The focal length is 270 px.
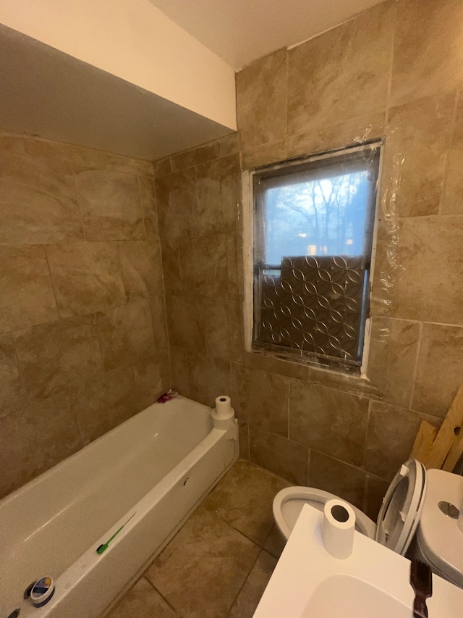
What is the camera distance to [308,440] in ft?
4.88

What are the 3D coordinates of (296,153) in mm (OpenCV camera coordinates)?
(303, -720, 1231)

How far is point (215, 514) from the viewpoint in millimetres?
1507

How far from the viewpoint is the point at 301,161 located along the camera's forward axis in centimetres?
125

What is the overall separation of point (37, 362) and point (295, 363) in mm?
1352

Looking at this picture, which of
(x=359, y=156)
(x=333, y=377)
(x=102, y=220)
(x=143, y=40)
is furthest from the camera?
(x=102, y=220)

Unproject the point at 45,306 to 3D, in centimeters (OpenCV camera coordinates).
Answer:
(-97, -1, 138)

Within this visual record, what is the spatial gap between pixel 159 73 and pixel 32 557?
2196mm

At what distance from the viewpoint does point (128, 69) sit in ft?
2.98

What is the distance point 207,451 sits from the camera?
1.55 meters

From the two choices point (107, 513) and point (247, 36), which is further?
point (107, 513)

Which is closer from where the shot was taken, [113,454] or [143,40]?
[143,40]

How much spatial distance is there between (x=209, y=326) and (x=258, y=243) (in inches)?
24.8

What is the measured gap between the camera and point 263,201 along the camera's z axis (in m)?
1.41

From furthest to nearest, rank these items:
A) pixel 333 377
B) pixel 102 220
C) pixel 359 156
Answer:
pixel 102 220 > pixel 333 377 > pixel 359 156

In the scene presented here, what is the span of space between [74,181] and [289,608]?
1871 millimetres

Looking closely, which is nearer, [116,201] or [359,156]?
[359,156]

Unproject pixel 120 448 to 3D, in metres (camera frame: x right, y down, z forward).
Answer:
(-0.74, 0.93, 1.78)

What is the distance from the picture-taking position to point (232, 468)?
1793 millimetres

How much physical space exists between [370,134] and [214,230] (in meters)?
0.86

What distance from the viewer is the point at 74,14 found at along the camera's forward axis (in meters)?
0.78

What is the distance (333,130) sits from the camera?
1.13 metres

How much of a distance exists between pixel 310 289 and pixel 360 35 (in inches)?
39.1
